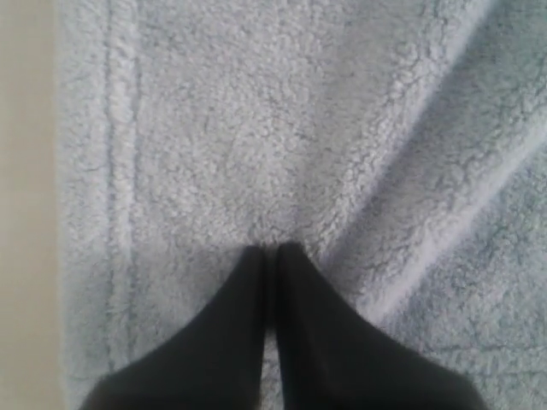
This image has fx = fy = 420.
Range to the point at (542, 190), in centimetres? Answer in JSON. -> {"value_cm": 10.8}
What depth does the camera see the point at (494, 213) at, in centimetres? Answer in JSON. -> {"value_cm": 11.0}
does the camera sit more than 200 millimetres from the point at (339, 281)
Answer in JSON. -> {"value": false}
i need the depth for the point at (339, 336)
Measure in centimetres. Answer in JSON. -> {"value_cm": 7.1}
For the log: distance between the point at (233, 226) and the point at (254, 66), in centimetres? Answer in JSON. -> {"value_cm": 4.2}
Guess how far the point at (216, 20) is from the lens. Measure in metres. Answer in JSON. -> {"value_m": 0.102}
